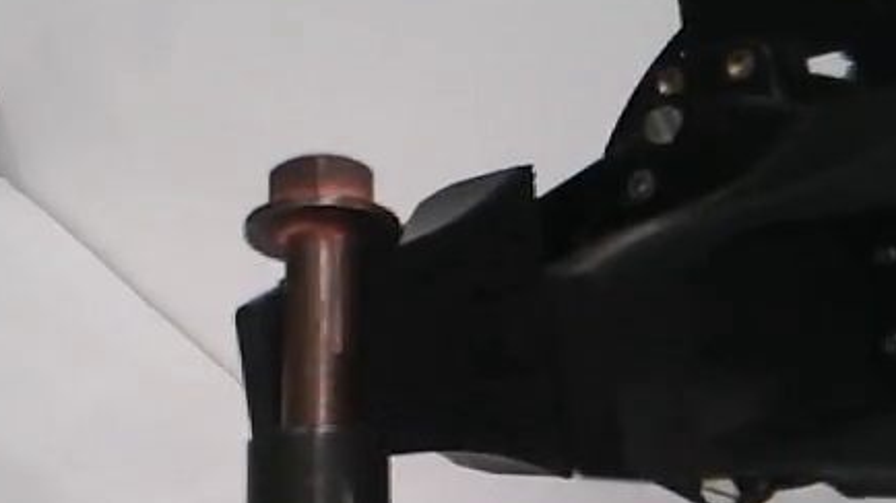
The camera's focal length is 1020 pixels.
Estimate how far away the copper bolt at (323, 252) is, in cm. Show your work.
Physical size ~ 3.5 cm
Opposite edges: (323, 155), (323, 427)
Apparent size = 427 - 155 = 272 px
Depth = focal length * physical size / apparent size = 1020 * 3.5 / 272 = 13.1 cm
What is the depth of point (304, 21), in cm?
69.9
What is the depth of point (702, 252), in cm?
14.0
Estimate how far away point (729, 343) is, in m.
0.140
